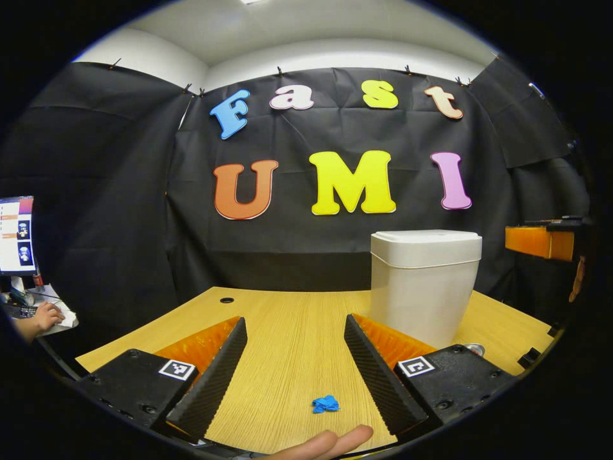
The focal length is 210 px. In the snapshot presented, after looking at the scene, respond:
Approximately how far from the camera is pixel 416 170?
2.369 ft

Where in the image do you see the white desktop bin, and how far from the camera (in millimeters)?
(424,287), 269 millimeters

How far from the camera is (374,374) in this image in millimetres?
76

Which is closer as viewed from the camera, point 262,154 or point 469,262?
point 469,262

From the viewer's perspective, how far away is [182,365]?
0.06 meters

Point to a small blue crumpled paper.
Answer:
(325, 404)

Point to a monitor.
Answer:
(13, 233)

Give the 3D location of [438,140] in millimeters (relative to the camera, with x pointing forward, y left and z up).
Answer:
(699, -606, 463)

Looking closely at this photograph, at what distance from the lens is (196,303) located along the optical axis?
58.4 centimetres

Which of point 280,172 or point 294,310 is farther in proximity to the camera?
point 280,172

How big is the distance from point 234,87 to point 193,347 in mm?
1267

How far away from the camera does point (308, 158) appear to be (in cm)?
79.8

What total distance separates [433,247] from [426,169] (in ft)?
2.07

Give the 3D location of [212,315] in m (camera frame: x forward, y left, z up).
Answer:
(0.507, 0.274, -0.287)

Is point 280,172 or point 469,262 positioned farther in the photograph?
point 280,172

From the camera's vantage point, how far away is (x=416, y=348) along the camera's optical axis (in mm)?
85

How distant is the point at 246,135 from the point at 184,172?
347mm

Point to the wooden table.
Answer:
(287, 319)

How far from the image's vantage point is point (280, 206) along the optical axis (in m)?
0.80

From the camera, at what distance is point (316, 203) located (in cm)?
78.5

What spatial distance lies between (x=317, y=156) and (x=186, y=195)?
0.61 m
